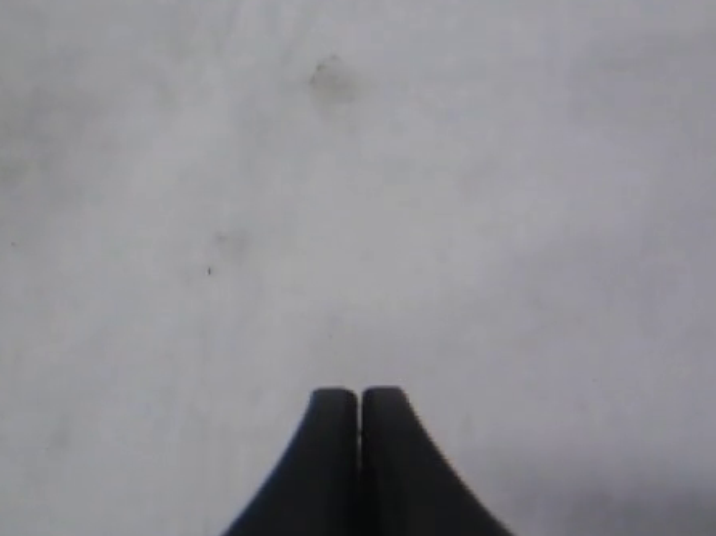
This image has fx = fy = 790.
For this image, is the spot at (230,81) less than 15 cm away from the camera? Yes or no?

no

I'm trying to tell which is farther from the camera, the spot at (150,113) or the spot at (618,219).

spot at (150,113)

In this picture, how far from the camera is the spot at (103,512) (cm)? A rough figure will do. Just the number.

21

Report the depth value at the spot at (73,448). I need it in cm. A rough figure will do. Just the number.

22

